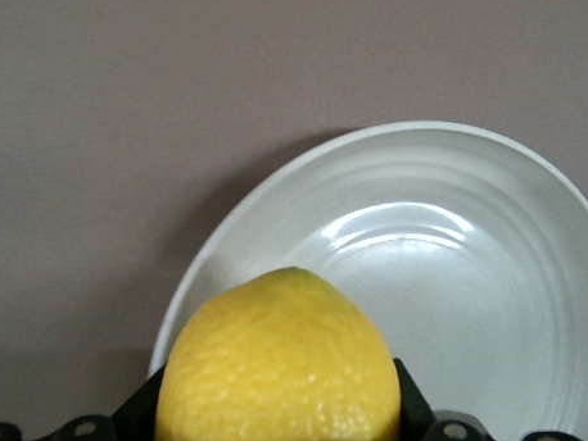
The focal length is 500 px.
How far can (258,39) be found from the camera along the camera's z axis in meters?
0.178

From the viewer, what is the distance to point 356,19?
0.615ft

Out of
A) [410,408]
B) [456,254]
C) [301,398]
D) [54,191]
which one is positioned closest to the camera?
[301,398]

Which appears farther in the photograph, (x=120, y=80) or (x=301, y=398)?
(x=120, y=80)

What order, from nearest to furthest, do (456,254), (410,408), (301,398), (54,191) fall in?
(301,398) → (410,408) → (54,191) → (456,254)

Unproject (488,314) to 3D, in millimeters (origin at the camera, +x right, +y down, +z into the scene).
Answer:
(79, 38, 200)

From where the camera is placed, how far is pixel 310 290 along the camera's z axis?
0.128 meters

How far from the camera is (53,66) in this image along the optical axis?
0.162 m

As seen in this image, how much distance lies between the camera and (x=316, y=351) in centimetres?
11.2

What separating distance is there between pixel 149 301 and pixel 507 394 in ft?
0.484

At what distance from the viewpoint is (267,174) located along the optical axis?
7.19 inches

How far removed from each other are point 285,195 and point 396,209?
0.145ft

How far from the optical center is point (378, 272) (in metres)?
0.187

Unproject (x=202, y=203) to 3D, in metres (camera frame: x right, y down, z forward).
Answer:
(-0.032, -0.006, 0.177)

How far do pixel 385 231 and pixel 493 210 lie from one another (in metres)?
0.045

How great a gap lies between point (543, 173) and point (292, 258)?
0.100 m

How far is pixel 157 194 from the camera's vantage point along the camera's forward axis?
0.568 ft

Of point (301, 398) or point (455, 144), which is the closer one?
point (301, 398)

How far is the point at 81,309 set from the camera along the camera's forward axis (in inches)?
6.69

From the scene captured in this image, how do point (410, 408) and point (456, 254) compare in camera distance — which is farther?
point (456, 254)

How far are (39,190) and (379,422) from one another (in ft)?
0.416

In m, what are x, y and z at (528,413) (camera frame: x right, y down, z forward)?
(0.097, 0.080, 0.204)

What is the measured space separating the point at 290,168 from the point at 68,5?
0.090 metres
